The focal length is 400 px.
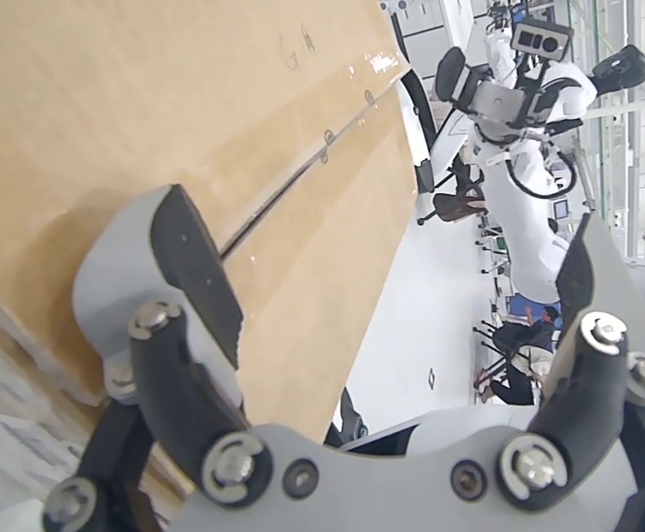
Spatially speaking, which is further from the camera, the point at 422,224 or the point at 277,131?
the point at 422,224

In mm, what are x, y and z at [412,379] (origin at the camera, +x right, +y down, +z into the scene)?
(615, 763, 2772)

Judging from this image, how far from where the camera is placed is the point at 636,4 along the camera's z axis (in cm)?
425.4

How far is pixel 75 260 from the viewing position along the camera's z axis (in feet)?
0.347

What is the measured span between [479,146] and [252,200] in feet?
1.449

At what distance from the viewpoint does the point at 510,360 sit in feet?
12.540

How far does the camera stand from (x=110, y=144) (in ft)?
0.377

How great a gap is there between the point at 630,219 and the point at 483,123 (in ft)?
21.954

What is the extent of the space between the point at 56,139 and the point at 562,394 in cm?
12.7

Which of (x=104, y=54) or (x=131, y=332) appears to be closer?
(x=131, y=332)

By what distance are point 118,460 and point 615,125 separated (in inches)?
270.45

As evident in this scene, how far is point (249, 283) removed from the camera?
0.528 ft

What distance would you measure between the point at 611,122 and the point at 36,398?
6857mm

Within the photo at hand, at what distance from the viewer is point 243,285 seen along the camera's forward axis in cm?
15.8

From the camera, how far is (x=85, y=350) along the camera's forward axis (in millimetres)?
107

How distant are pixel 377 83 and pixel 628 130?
21.823 ft

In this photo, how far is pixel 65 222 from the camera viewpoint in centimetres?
10.3

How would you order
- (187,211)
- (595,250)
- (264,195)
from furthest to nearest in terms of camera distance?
(264,195)
(187,211)
(595,250)

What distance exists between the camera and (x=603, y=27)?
4.636m

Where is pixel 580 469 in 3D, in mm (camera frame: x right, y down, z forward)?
(40, 33, 61)

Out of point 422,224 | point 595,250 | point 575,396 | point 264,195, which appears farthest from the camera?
point 422,224

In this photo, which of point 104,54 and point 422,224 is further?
point 422,224

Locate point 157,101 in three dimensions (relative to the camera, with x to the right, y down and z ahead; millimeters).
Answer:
(-53, -52, 127)
